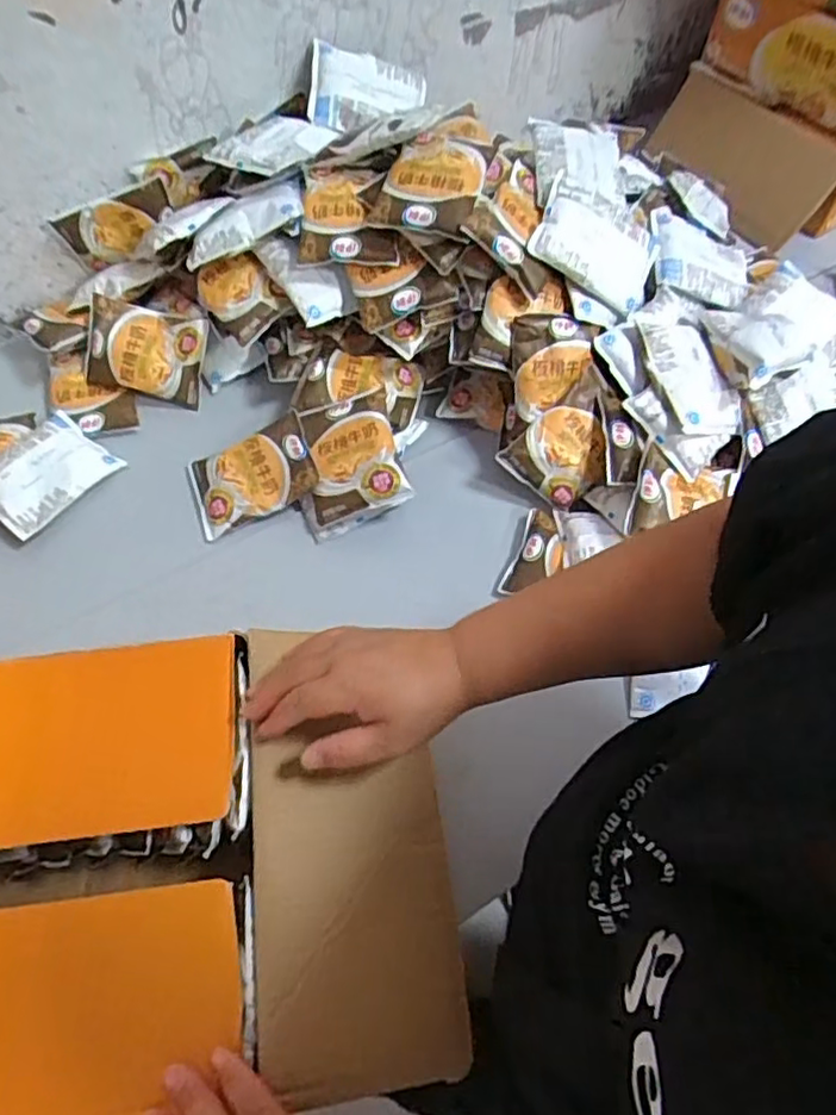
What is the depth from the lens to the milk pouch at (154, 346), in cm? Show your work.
Edges: (88, 342), (202, 363)
Actual size across the line of sight: about 12.7 cm
Size in pixels = sqrt((202 - 88)^2 + (363 - 342)^2) = 116 px
Focal length: about 720 px
Distance from the camera = focal length * actual size / size in pixels = 720 * 12.7 / 116 = 78.8 cm
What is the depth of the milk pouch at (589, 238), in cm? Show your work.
Edges: (545, 207), (647, 279)
Actual size across the line of sight: about 12.1 cm
Size in pixels = sqrt((647 - 545)^2 + (279 - 207)^2) = 125 px
Distance from the camera = focal length * actual size / size in pixels = 720 * 12.1 / 125 = 69.7 cm
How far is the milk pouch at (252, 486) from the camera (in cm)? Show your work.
Edges: (196, 507), (308, 451)
Actual size across the line of sight: about 12.7 cm
Size in pixels = sqrt((308 - 196)^2 + (507 - 451)^2) = 125 px
Distance from the camera = focal length * actual size / size in pixels = 720 * 12.7 / 125 = 73.2 cm
